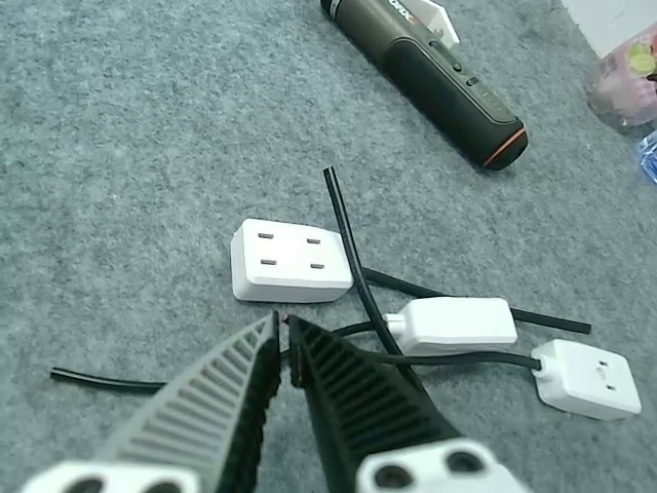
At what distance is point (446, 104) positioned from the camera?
0.919 ft

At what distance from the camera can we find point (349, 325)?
0.20m

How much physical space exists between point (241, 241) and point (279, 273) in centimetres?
2.0

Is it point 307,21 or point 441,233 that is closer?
point 441,233

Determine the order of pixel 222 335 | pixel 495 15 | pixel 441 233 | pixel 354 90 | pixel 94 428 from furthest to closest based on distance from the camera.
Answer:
pixel 495 15 > pixel 354 90 > pixel 441 233 > pixel 222 335 > pixel 94 428

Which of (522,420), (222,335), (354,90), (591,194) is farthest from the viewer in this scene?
(591,194)

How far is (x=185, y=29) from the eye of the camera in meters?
0.26

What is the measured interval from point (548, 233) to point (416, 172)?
9.4cm

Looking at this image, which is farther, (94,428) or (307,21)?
(307,21)

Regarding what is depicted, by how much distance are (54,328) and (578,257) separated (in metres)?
0.28

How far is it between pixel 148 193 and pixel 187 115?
51mm

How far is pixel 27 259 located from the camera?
0.543 ft

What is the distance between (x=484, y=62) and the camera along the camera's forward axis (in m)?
0.36

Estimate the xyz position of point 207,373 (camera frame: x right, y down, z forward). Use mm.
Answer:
(-27, 28, 105)

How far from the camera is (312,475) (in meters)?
0.17

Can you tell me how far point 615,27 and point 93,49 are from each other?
0.46 meters

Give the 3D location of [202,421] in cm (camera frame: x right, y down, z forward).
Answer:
(-2.4, 3.4, 9.0)

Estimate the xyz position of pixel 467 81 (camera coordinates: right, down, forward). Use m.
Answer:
(0.084, -0.099, 0.278)

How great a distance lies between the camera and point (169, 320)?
17.4cm

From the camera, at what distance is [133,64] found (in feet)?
0.75

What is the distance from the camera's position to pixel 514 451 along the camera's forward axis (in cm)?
20.2

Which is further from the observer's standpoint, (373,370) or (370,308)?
(370,308)

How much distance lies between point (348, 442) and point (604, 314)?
0.794ft
